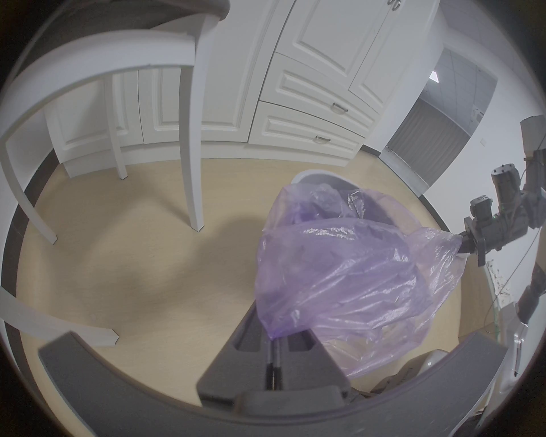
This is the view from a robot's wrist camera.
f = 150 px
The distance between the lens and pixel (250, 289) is 0.315m.
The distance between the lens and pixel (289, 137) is 0.632m.
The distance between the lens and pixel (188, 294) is 0.262m.
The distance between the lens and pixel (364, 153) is 1.712m.
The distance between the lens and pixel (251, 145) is 0.606m.
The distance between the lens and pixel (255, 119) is 0.503m.
